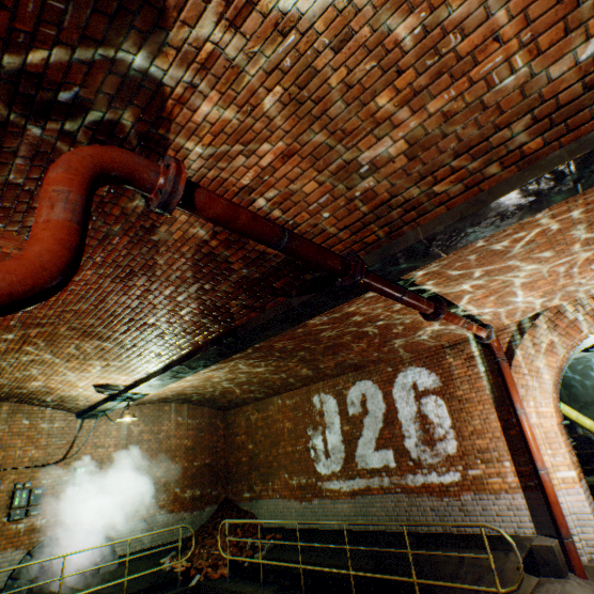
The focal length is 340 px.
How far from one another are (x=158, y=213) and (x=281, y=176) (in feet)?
3.76

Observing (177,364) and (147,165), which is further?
(177,364)

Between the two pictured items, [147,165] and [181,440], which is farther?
[181,440]

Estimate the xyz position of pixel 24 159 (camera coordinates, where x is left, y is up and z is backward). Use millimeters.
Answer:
(1840, 926, -2412)

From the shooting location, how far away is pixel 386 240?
3597mm

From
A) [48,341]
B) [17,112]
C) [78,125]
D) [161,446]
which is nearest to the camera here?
[17,112]

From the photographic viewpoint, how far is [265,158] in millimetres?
2845

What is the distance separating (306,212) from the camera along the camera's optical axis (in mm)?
3340

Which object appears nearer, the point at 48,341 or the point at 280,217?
the point at 280,217

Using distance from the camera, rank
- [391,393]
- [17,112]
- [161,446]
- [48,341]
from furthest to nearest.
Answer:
[161,446] > [391,393] > [48,341] > [17,112]

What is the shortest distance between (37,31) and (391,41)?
1.89 meters

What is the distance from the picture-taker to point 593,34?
2031 millimetres

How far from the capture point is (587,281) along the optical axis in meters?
5.68

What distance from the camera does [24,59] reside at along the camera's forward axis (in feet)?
5.89

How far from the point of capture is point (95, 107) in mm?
2231

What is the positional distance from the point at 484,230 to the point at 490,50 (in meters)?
1.62

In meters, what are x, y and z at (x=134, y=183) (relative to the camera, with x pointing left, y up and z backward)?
(0.99, 0.69, -2.14)

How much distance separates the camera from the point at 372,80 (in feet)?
7.59

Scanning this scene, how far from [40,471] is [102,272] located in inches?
319

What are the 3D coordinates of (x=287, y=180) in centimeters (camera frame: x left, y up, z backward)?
(7, 103, -303)

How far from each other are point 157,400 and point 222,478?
384cm

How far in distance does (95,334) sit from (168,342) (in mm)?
1131

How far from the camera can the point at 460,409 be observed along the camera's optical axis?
722 centimetres
